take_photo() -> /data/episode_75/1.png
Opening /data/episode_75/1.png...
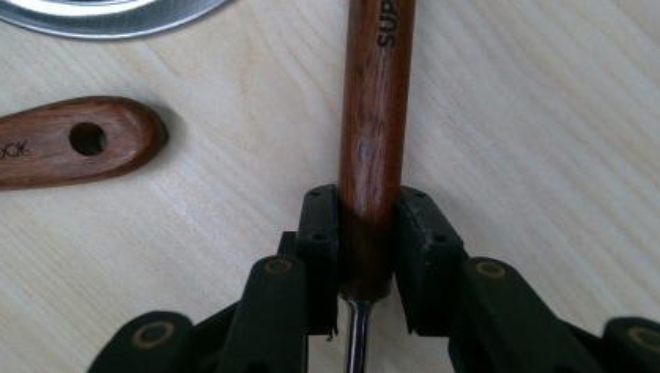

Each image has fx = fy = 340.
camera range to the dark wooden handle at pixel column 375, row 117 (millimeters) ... 78
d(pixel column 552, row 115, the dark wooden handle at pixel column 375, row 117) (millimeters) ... 68
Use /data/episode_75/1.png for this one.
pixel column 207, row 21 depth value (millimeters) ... 105
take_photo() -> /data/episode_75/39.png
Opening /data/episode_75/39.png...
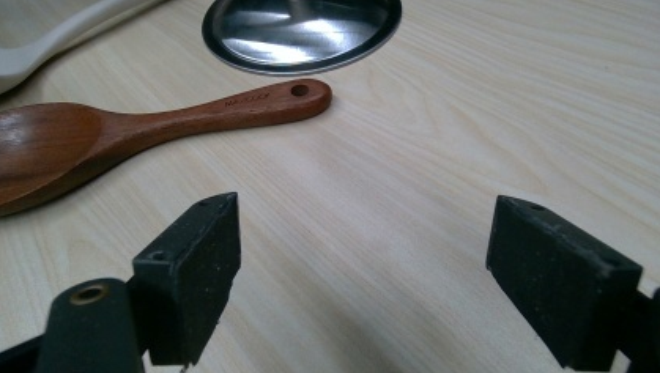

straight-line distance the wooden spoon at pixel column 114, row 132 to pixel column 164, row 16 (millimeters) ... 142
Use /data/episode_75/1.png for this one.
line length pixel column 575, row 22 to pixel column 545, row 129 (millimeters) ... 34
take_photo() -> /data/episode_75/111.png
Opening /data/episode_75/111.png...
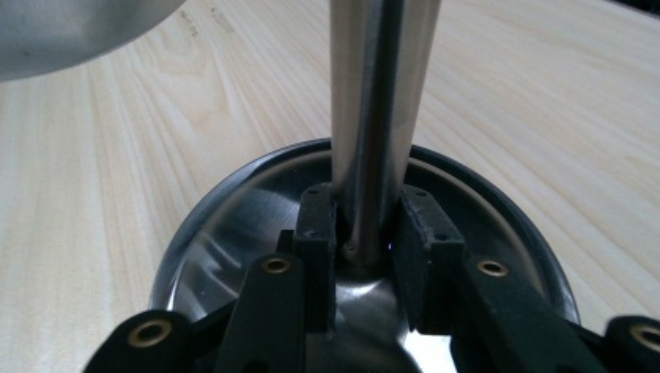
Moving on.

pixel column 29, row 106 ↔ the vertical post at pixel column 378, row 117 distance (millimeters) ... 240
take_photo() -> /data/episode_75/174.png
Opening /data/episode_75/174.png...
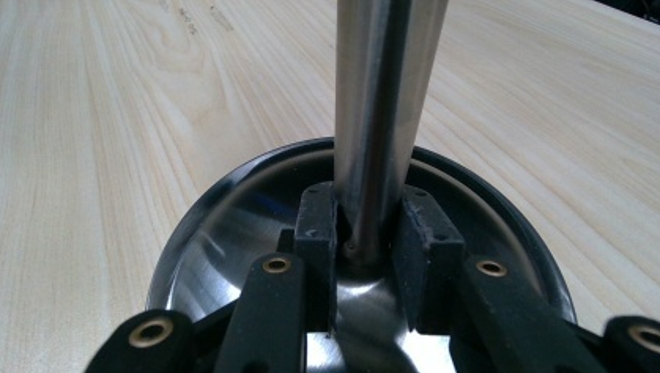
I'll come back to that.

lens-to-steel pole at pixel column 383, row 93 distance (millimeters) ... 56
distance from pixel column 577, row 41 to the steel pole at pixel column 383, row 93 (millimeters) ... 280
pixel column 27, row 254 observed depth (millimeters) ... 132
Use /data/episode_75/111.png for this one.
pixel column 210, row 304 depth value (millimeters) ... 96
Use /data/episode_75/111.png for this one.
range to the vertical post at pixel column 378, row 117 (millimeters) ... 58
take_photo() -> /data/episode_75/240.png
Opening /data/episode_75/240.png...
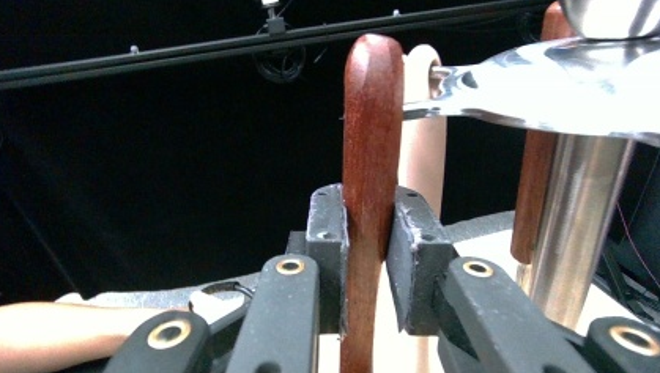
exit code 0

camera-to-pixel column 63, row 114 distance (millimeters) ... 942
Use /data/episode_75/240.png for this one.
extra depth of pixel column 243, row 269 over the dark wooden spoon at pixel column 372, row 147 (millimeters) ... 1221
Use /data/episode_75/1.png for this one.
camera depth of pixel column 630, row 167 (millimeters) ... 110
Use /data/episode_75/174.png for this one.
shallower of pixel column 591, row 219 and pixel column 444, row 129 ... pixel column 591, row 219
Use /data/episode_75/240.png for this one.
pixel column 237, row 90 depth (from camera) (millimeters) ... 997
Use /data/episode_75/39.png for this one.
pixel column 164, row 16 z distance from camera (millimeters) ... 272
